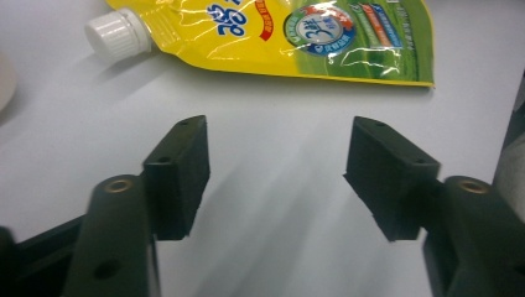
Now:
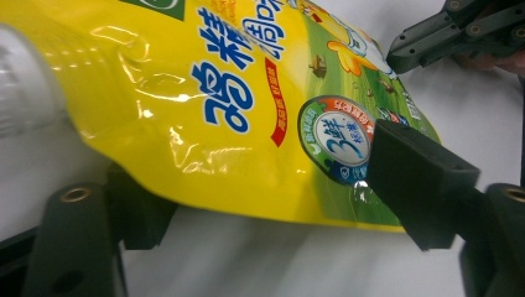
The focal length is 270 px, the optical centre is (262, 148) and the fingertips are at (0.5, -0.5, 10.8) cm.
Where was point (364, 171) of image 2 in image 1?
[335, 45]
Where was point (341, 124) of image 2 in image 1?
[318, 20]
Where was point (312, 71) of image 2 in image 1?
out of view
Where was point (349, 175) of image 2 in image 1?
[323, 49]
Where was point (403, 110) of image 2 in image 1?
[377, 0]
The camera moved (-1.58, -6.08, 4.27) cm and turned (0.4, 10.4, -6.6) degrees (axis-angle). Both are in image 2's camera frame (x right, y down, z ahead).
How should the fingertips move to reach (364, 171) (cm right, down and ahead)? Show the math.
Same point in image 1: (335, 45)
Lens distortion: small
Without the rotation = (335, 45) rotated by (-0.4, -10.4, 6.6) degrees = (295, 57)
Parallax in y = 57 − 171 = -114 px
Pixels from centre = 57 − 148 = -91 px
Depth = (focal length × move down − pixels from centre × move ahead) ÷ parallax = (270 × (-6.08) − (-91) × 4.27) ÷ (-114) = (-1641.6 − (-388.57)) ÷ (-114) = -1253.03 ÷ (-114) = 11.0 cm
Right of the camera = (x − centre x) × depth ÷ focal length = (364 − 262) × 11.0 ÷ 270 = 4.2 cm
Down from the camera = (y − centre y) × depth ÷ focal length = (171 − 148) × 11.0 ÷ 270 = 0.9 cm
Offset = (right, down, depth) − fingertips = (4.2, 0.9, 11.0) − (0.5, -0.5, 10.8) = (3.7, 1.4, 0.2) cm
Is that point where the fingertips would close? maybe
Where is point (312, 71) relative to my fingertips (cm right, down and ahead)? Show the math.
Same point in image 1: out of view, so can't triangulate
Estimated depth ≈ 12.0 cm
Right of the camera = (x − centre x) × depth ÷ focal length = (312 − 262) × 12.0 ÷ 270 = 2.2 cm
Down from the camera = (y − centre y) × depth ÷ focal length = (71 − 148) × 12.0 ÷ 270 = -3.4 cm
Offset = (right, down, depth) − fingertips = (2.2, -3.4, 12.0) − (0.5, -0.5, 10.8) = (1.7, -2.9, 1.2) cm
Is that point where the fingertips would close? no
